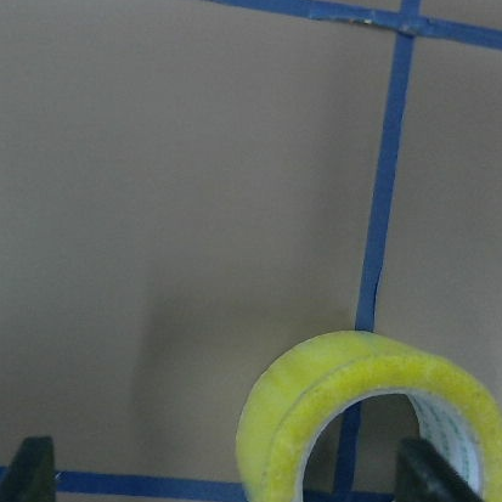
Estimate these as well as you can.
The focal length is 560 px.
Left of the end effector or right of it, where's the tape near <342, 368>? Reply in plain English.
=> Right.
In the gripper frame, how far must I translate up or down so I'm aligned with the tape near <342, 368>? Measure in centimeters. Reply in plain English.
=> Moving 0.1 centimeters up aligns it.
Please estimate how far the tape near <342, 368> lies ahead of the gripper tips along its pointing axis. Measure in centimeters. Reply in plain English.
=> The tape near <342, 368>: 7.1 centimeters.
